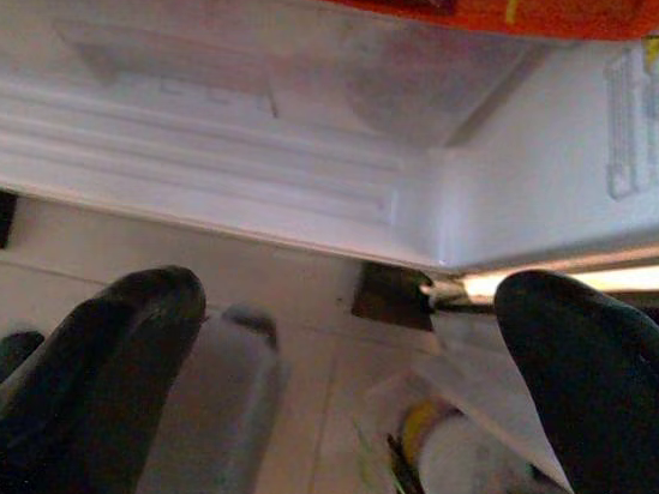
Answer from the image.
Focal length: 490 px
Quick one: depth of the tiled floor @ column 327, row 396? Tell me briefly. The depth is 0.585 meters.
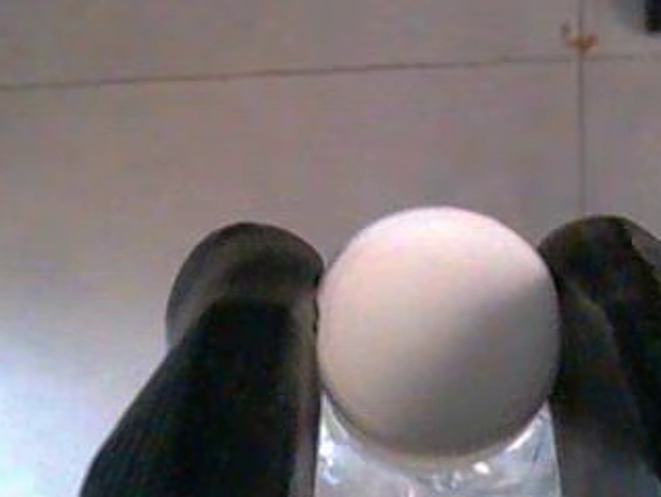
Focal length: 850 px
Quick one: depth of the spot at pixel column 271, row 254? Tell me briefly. The depth is 0.088 meters.
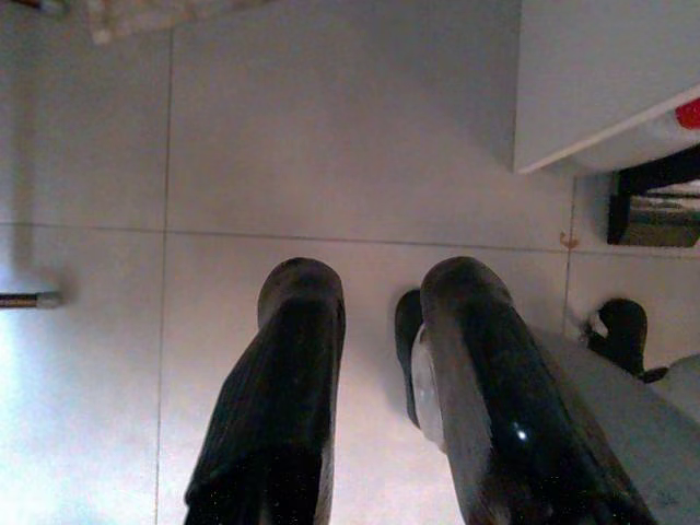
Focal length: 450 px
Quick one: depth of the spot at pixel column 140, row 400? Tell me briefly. The depth is 0.635 meters.
